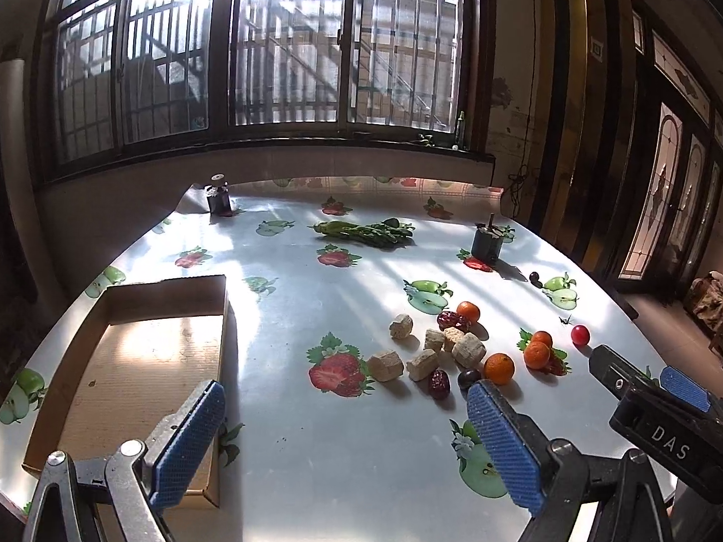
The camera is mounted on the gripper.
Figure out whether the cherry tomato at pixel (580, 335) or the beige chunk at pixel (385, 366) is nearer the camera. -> the beige chunk
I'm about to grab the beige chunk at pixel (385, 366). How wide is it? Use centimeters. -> 3.5 cm
